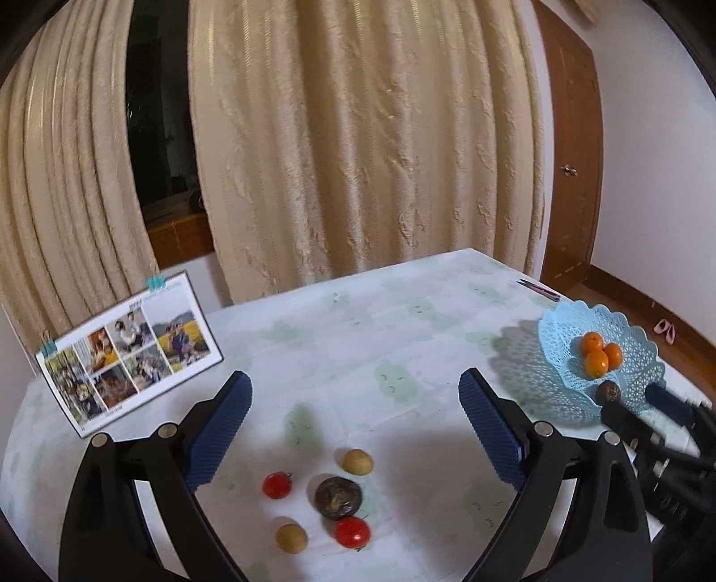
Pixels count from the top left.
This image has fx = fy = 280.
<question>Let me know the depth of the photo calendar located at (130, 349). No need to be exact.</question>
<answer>277 mm.</answer>
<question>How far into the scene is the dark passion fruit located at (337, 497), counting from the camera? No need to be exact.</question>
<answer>177 mm.</answer>
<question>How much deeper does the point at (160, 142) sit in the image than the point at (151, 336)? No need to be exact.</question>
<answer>342 mm.</answer>
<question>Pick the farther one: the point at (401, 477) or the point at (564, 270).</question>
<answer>The point at (564, 270).</answer>
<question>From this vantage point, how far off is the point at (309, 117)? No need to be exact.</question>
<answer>586 mm.</answer>
